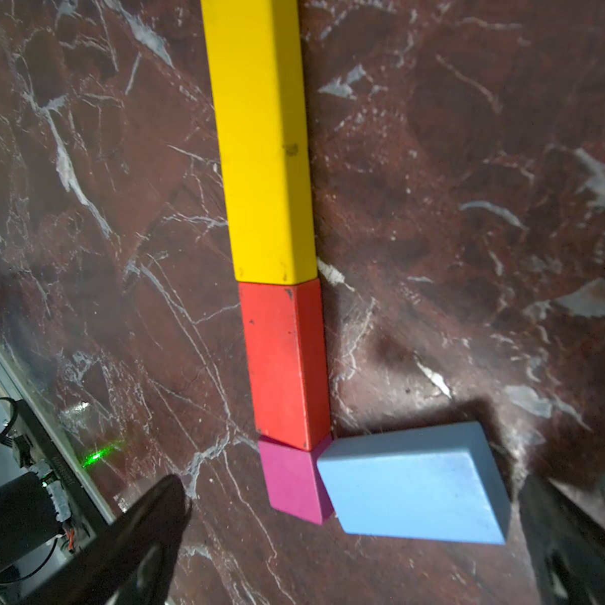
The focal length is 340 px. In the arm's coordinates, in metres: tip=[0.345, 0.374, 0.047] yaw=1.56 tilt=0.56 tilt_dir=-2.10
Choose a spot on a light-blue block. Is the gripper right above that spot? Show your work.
Light-blue block: at (410, 484)
Going straight down, the gripper lands at: (382, 448)
Gap right in the image ≈ 0.010 m
Gap up in the image ≈ -0.008 m
Image right, in the arm's axes = (cos(yaw), sin(yaw)) = (cos(1.56), sin(1.56)) = (0.011, 1.000)
Image up, in the arm's axes = (-sin(yaw), cos(yaw)) = (-1.000, 0.011)
Move = gap right · image right + gap up · image up = 0.010 · (0.011, 1.000) + (-0.008) · (-1.000, 0.011) = (0.008, 0.010) m
New position = tip + move = (0.345, 0.374) + (0.008, 0.010) = (0.353, 0.384) m
Distance to move = √(0.008² + 0.010²) = 0.013 m
Lined up (within 0.02 m)? 0.013 < 0.02, so yes
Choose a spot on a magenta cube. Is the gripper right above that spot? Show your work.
Magenta cube: at (295, 488)
Going straight down, the gripper lands at: (382, 448)
Gap right in the image ≈ -0.039 m
Gap up in the image ≈ -0.029 m
Image right, in the arm's axes = (cos(yaw), sin(yaw)) = (cos(1.56), sin(1.56)) = (0.011, 1.000)
Image up, in the arm's axes = (-sin(yaw), cos(yaw)) = (-1.000, 0.011)
Move = gap right · image right + gap up · image up = -0.039 · (0.011, 1.000) + (-0.029) · (-1.000, 0.011) = (0.029, -0.039) m
New position = tip + move = (0.345, 0.374) + (0.029, -0.039) = (0.374, 0.335) m
Distance to move = √(0.029² + (-0.039)²) = 0.049 m
Lined up (within 0.02 m)? 0.049 ≥ 0.02, so no
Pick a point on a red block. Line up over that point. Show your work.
Red block: at (282, 309)
Going straight down, the gripper lands at: (382, 448)
Gap right in the image ≈ -0.038 m
Gap up in the image ≈ 0.041 m
Image right, in the arm's axes = (cos(yaw), sin(yaw)) = (cos(1.56), sin(1.56)) = (0.011, 1.000)
Image up, in the arm's axes = (-sin(yaw), cos(yaw)) = (-1.000, 0.011)
Move = gap right · image right + gap up · image up = -0.038 · (0.011, 1.000) + 0.041 · (-1.000, 0.011) = (-0.041, -0.038) m
New position = tip + move = (0.345, 0.374) + (-0.041, -0.038) = (0.304, 0.336) m
Distance to move = √((-0.041)² + (-0.038)²) = 0.056 m
Lined up already (within 0.02 m)? 0.056 ≥ 0.02, so no
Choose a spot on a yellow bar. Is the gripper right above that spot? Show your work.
Yellow bar: at (248, 28)
Going straight down, the gripper lands at: (382, 448)
Gap right in the image ≈ -0.044 m
Gap up in the image ≈ 0.123 m
Image right, in the arm's axes = (cos(yaw), sin(yaw)) = (cos(1.56), sin(1.56)) = (0.011, 1.000)
Image up, in the arm's axes = (-sin(yaw), cos(yaw)) = (-1.000, 0.011)
Move = gap right · image right + gap up · image up = -0.044 · (0.011, 1.000) + 0.123 · (-1.000, 0.011) = (-0.123, -0.043) m
New position = tip + move = (0.345, 0.374) + (-0.123, -0.043) = (0.222, 0.331) m
Distance to move = √((-0.123)² + (-0.043)²) = 0.130 m
Lined up (within 0.02 m)? 0.130 ≥ 0.02, so no
